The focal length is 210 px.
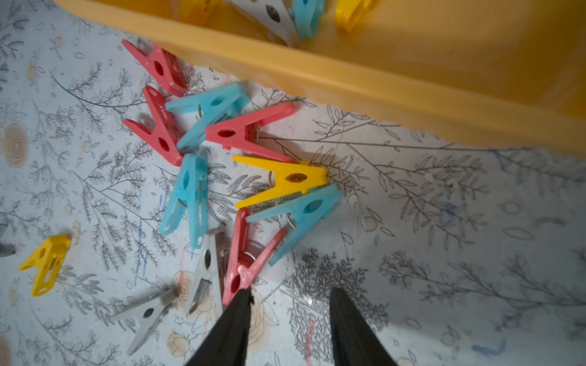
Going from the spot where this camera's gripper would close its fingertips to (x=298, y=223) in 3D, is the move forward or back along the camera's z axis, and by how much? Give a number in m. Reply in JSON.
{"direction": "forward", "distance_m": 0.018}

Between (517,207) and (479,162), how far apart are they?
0.081 feet

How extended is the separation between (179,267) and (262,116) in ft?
0.383

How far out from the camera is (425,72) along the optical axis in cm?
10.2

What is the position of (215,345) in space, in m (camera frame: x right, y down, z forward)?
(-0.023, 0.046, 0.062)

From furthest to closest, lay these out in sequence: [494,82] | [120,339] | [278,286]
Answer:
[120,339] > [278,286] > [494,82]

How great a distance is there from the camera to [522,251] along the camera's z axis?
0.095m

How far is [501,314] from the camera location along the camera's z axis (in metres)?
0.098

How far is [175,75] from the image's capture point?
136 mm

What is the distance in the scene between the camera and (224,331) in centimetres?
6.8

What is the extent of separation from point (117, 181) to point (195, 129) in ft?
0.298

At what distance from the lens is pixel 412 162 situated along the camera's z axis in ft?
0.349

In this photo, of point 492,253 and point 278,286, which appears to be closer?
point 492,253

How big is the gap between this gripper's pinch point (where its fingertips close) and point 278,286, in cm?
3.6

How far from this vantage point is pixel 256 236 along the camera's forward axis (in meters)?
0.132

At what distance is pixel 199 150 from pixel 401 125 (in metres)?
0.125

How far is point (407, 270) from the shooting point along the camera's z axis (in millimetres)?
108

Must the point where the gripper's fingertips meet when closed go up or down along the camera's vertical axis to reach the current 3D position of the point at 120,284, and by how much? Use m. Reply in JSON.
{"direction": "down", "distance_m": 0.025}

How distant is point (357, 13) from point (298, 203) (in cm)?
9.4

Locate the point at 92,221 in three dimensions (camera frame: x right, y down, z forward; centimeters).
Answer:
(-16.5, 3.0, 17.1)

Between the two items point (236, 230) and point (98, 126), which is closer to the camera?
point (236, 230)

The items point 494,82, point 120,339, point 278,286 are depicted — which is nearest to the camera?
point 494,82

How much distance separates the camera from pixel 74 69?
0.173m

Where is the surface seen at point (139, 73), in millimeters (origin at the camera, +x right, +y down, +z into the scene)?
(-114, -78, 155)

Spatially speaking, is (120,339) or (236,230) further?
(120,339)

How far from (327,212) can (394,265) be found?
4.4cm

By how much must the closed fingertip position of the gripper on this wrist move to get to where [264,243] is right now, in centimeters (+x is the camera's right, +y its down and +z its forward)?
(-1.7, -1.5, 3.5)
